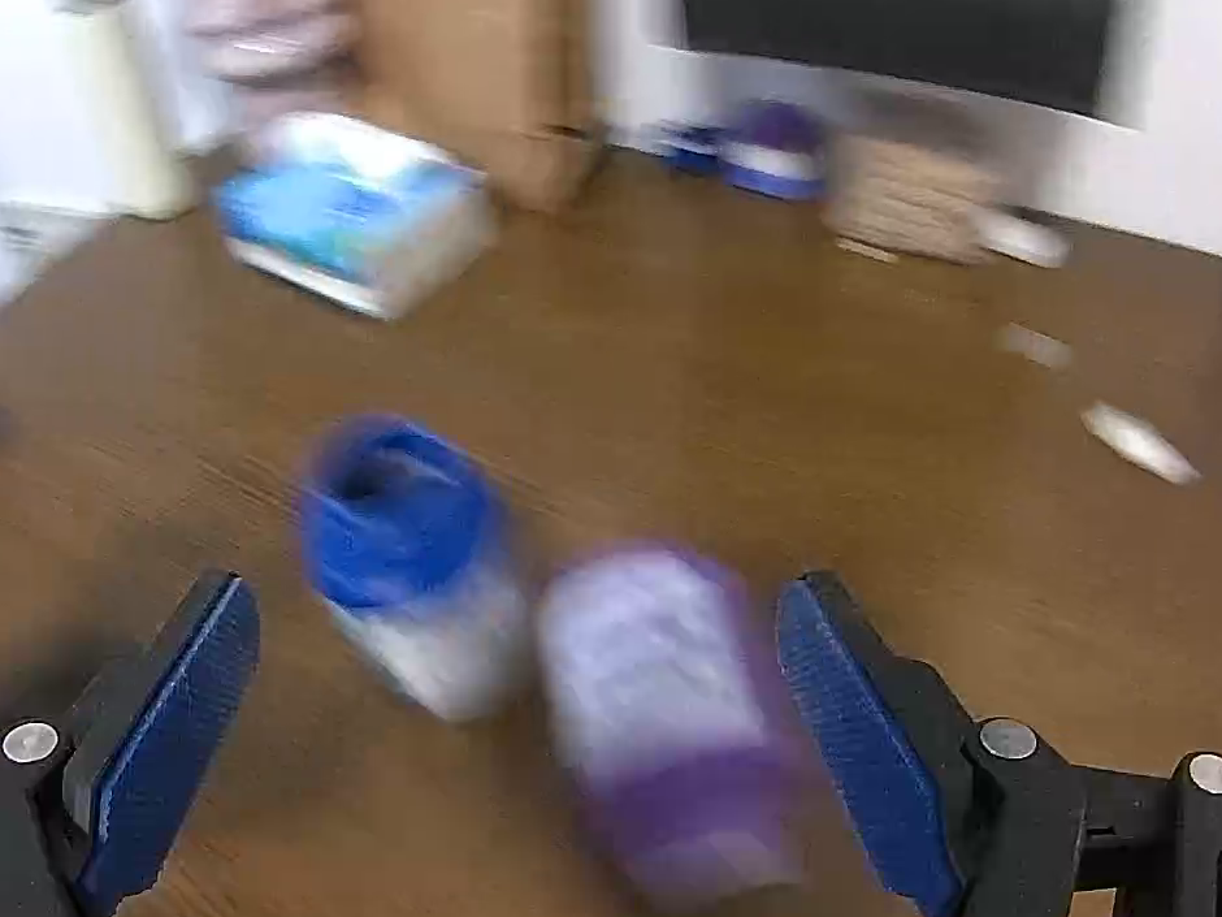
Need to know the nearer one: the tissue box at x=360, y=213 or the purple bottle. Answer in a sentence. Answer: Between the tissue box at x=360, y=213 and the purple bottle, the lens is nearest to the purple bottle.
For a two-finger grasp, how wide is the tissue box at x=360, y=213? Answer in a sentence. Answer: The real-world width of the tissue box at x=360, y=213 is close to 10.3cm.
Distance, the purple bottle at x=671, y=730 to the tissue box at x=360, y=213? Answer in a sentence. Answer: The estimated distance from the tissue box at x=360, y=213 to the purple bottle at x=671, y=730 is 33.3cm.
